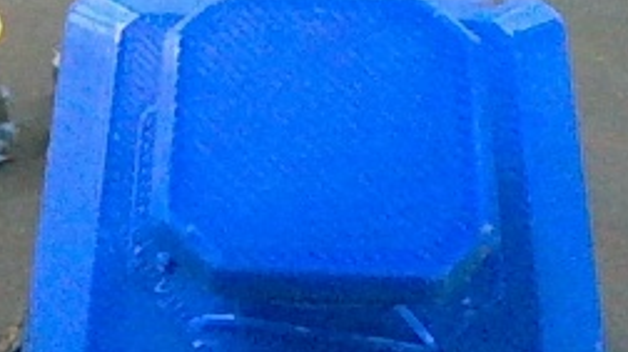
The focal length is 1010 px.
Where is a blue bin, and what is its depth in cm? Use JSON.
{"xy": [315, 323], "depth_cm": 6.9}
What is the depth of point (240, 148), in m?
0.072
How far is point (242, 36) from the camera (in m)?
0.079
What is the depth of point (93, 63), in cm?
8.4
